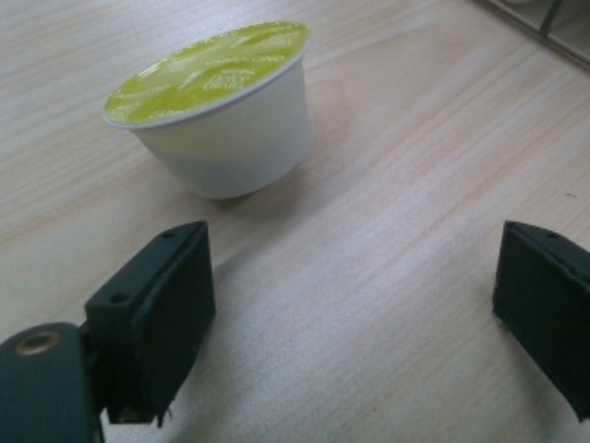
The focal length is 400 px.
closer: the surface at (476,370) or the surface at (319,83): The surface at (476,370).
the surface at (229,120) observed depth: 9.0 cm.
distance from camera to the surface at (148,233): 12.0 cm.
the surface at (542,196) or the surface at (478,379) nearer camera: The surface at (478,379).
